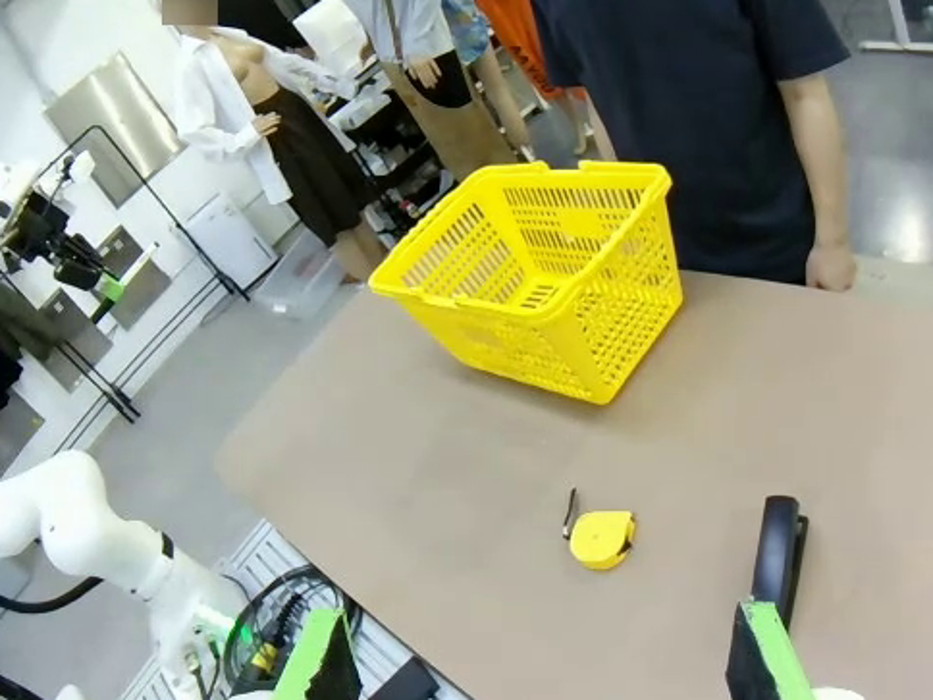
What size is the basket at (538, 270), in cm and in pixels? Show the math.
Actual span ≈ 32.8 cm
Edge pixels: (471, 366), (622, 164)
Span in pixels = sqrt((622 - 471)^2 + (366 - 164)^2) = 252 px
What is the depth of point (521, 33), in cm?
282.2
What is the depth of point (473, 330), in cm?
81.9
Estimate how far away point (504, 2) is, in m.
2.718
